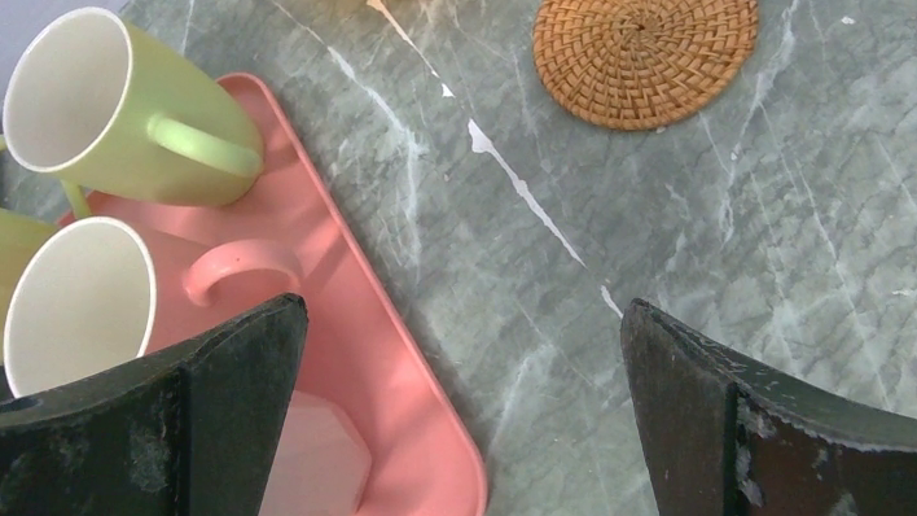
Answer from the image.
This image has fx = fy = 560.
Prompt: Which way must the woven-textured disc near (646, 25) move to reach the pink tray near (364, 366), left or right?
Response: left

Prompt: Horizontal direction for moving the pink cup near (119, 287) to the pink tray near (364, 366)? (left/right)
Response: right

Prompt: In the image, is the pink cup up or down from the pink tray near (364, 366)?
Response: up

